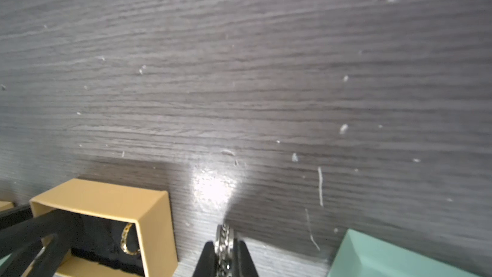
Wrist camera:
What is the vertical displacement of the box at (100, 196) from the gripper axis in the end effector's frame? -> up by 7mm
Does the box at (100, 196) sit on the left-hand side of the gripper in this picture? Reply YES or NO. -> YES
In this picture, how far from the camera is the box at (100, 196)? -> 115mm
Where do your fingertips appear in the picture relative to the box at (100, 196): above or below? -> below
